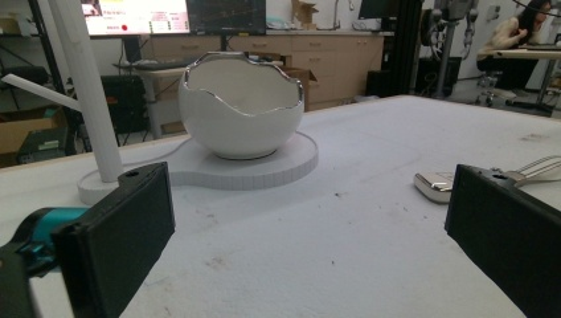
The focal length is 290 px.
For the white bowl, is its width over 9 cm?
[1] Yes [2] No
[1] Yes
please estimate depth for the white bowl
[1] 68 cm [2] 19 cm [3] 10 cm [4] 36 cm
[4] 36 cm
